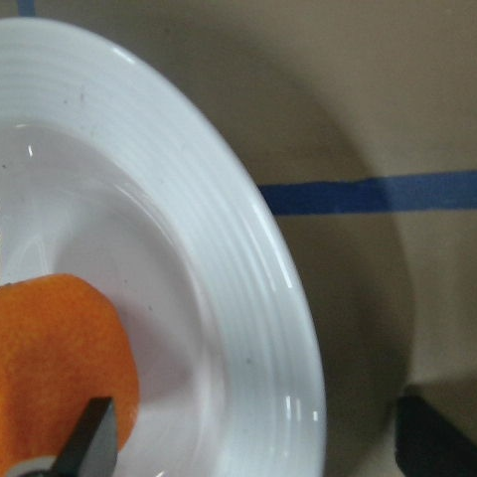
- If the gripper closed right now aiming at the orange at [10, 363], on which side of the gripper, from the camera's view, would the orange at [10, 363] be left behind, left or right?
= left
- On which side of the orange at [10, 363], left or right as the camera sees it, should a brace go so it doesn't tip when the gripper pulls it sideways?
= right
